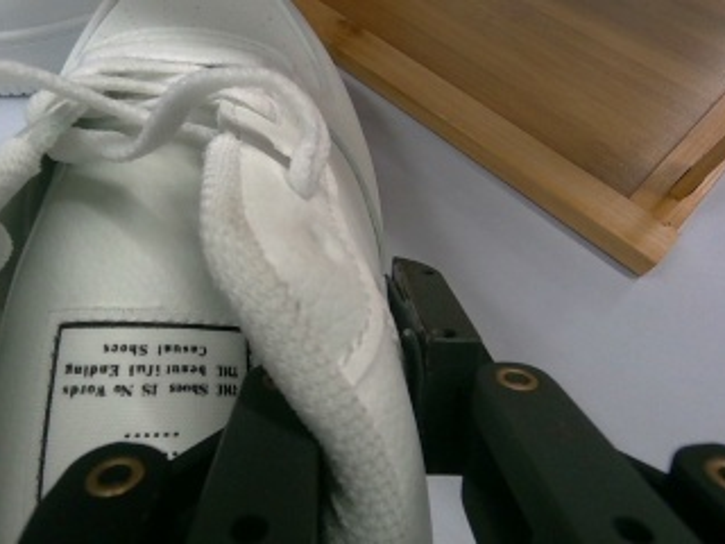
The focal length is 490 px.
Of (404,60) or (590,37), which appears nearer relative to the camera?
(404,60)

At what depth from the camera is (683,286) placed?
7.41 inches

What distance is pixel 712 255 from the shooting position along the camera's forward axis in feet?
0.646

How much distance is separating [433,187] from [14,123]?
0.178 m

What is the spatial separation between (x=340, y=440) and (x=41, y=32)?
0.209m

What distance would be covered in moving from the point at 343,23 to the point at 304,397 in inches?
8.44

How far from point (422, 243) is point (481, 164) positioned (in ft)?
0.157

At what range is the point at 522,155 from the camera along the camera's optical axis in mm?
202

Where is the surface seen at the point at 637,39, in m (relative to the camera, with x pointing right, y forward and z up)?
(0.137, 0.254, 0.116)

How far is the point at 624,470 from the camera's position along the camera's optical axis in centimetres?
5.8

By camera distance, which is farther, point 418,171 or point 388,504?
point 418,171

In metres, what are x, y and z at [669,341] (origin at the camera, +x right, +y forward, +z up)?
(0.105, 0.177, -0.024)

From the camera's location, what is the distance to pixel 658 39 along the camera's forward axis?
0.255m

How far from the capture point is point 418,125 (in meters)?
0.218

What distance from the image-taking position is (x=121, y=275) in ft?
0.260

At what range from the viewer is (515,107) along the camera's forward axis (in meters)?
0.222

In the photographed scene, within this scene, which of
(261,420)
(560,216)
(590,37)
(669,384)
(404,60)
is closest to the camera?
(261,420)
